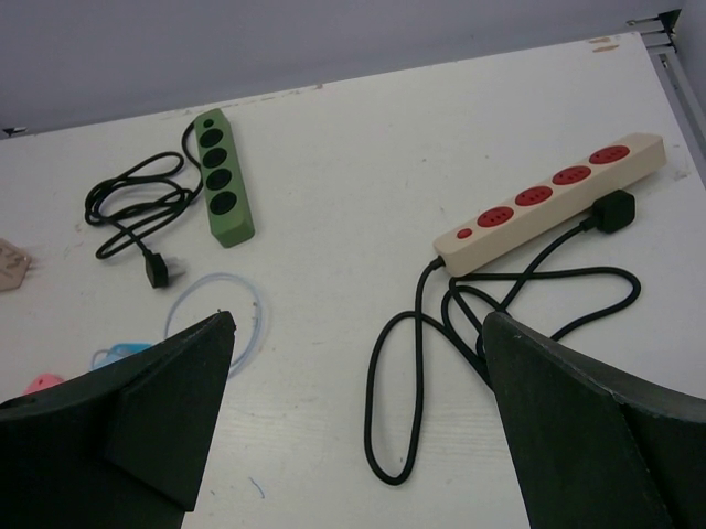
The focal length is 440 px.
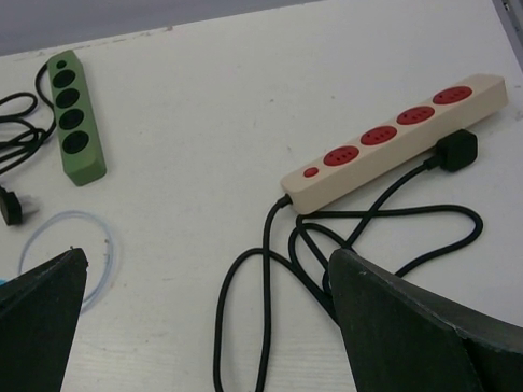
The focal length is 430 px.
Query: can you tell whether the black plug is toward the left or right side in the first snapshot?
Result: right
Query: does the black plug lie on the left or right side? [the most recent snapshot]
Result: right
